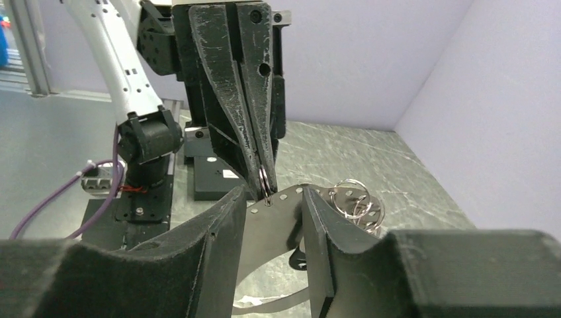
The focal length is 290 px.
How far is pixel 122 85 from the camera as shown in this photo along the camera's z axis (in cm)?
41.7

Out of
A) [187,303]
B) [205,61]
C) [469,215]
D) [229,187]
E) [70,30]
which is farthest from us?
[469,215]

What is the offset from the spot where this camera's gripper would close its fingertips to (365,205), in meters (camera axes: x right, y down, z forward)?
(0.049, 0.007, 0.008)

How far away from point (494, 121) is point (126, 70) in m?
0.787

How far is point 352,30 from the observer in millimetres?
737

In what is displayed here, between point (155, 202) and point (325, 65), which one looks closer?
point (155, 202)

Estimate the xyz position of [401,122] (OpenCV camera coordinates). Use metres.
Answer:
(0.398, -0.122, 0.985)

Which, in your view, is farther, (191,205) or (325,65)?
(325,65)

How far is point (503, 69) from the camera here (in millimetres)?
674

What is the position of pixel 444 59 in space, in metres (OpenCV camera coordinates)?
(0.468, -0.289, 0.837)

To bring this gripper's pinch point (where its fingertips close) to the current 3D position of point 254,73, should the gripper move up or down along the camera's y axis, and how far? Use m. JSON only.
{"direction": "up", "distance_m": 0.071}

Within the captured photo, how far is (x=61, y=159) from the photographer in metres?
0.517

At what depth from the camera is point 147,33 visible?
289 millimetres

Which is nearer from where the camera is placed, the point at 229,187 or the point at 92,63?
the point at 229,187

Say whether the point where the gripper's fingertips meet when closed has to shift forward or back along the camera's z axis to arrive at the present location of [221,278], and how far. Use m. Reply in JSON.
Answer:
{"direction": "back", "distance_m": 0.056}

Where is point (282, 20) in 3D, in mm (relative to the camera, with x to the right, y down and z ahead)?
(-2, -95, 198)

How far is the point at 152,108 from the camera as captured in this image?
44.4 cm

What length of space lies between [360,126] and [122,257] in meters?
0.980

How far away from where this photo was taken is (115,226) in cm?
44.7

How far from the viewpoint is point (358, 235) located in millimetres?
81

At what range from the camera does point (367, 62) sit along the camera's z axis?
0.812m

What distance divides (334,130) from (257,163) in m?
0.741

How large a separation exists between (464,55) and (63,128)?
985 mm

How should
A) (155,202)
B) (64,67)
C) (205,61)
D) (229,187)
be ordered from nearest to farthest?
(205,61)
(155,202)
(229,187)
(64,67)

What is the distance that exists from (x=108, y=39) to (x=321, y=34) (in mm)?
491

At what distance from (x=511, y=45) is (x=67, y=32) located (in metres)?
0.995

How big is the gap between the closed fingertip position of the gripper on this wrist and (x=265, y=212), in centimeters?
1.3
